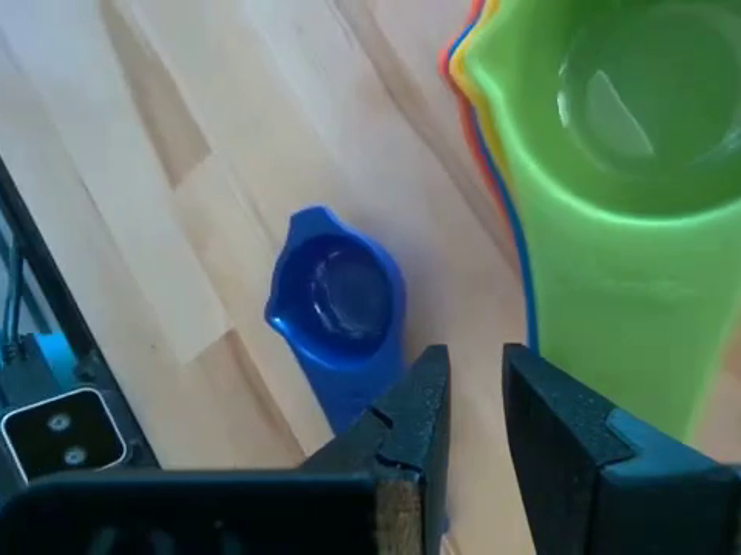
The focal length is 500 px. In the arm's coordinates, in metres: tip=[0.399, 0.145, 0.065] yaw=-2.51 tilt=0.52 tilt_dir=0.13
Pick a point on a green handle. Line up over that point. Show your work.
Green handle: at (632, 333)
Spot straight below the gripper: (556, 312)
Gap right in the image ≈ 0.028 m
Gap up in the image ≈ 0.007 m (measured in the arm's xy plane; from this camera angle, the point appears below the landing spot)
Image right, in the arm's axes = (cos(yaw), sin(yaw)) = (cos(-2.51), sin(-2.51)) = (-0.807, -0.590)
Image up, in the arm's axes = (-sin(yaw), cos(yaw)) = (0.590, -0.807)
Move = gap right × image right + gap up × image up = 0.028 × (-0.807, -0.590) + 0.007 × (0.590, -0.807) = (-0.018, -0.022) m
Goal = tip + move = (0.399, 0.145) + (-0.018, -0.022) = (0.381, 0.123) m
Length of the move = √((-0.018)² + (-0.022)²) = 0.028 m
Lined up before moving (within 0.02 m)? 0.028 ≥ 0.02, so no
